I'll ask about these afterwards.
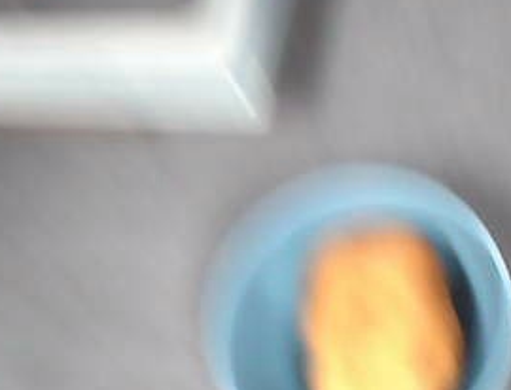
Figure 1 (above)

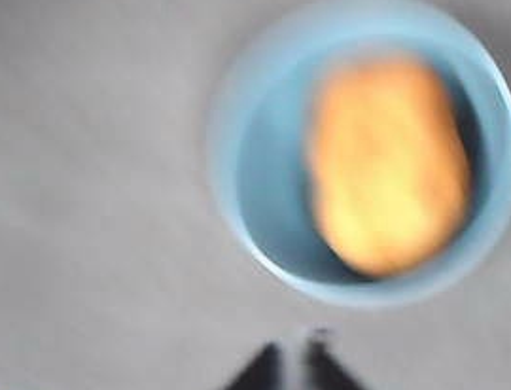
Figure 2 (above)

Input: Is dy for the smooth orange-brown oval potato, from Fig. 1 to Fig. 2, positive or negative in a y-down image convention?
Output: Negative.
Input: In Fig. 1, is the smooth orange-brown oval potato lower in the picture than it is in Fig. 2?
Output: Yes.
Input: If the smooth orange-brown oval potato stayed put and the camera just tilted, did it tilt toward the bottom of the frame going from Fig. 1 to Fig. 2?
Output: Yes.
